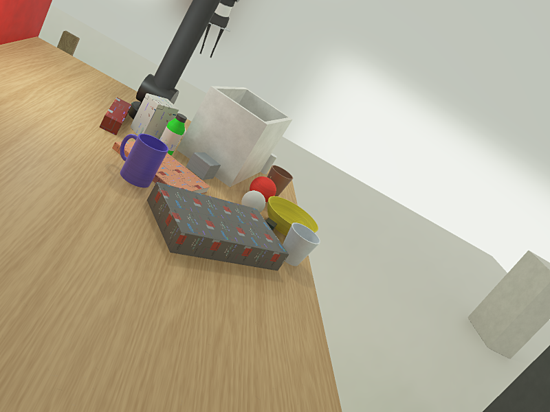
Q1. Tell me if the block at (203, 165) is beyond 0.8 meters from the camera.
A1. Yes

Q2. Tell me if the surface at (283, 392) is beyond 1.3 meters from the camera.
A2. No

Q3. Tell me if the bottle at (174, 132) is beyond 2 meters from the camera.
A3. No

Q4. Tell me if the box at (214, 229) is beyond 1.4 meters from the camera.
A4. No

